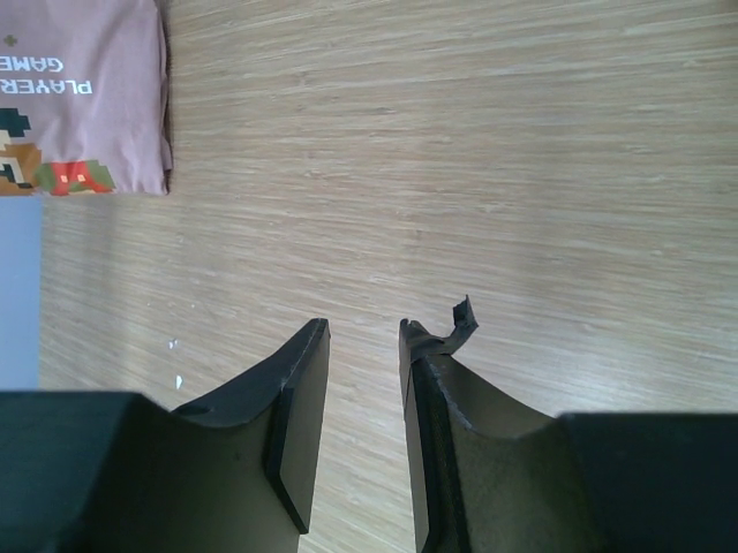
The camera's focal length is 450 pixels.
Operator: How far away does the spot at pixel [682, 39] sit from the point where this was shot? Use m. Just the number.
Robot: 0.244
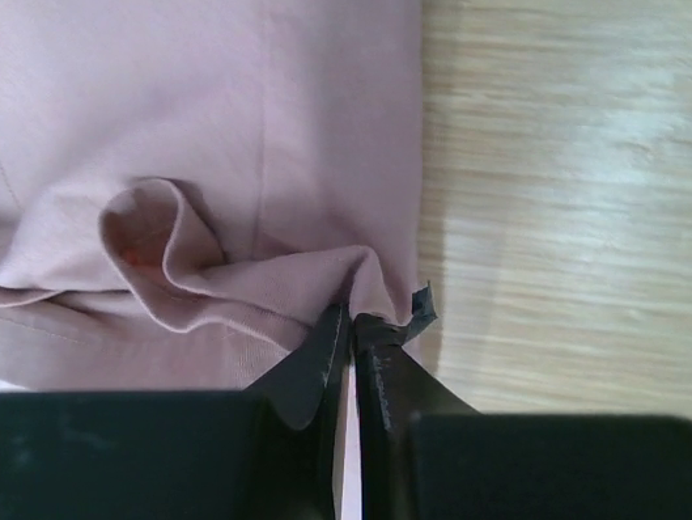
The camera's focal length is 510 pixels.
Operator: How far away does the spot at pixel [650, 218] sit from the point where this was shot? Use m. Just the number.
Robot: 0.156
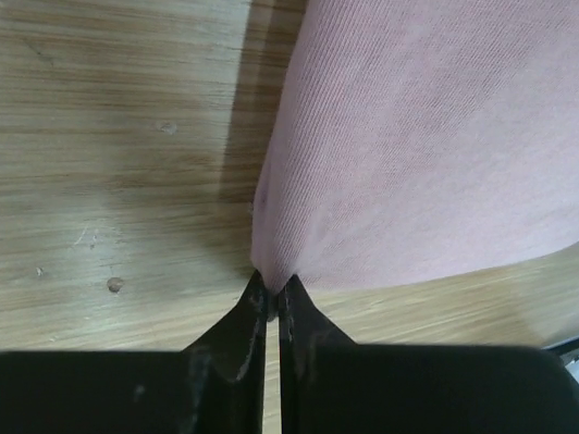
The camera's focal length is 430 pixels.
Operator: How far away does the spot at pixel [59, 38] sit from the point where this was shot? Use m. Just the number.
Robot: 0.074
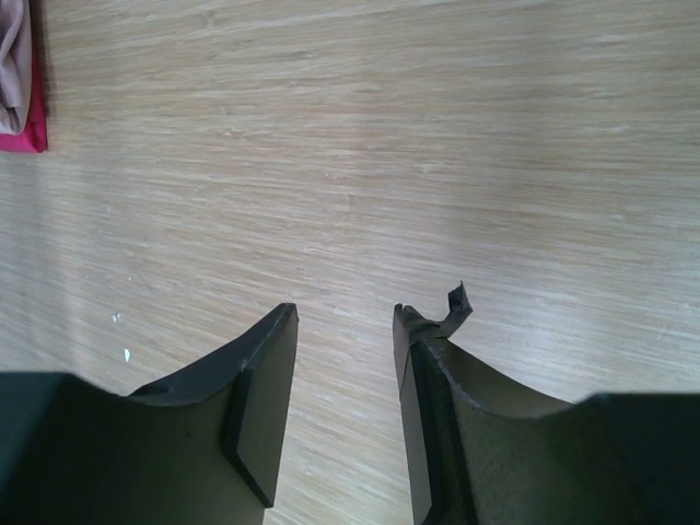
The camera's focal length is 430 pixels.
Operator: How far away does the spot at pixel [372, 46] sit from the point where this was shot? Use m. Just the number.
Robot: 0.254
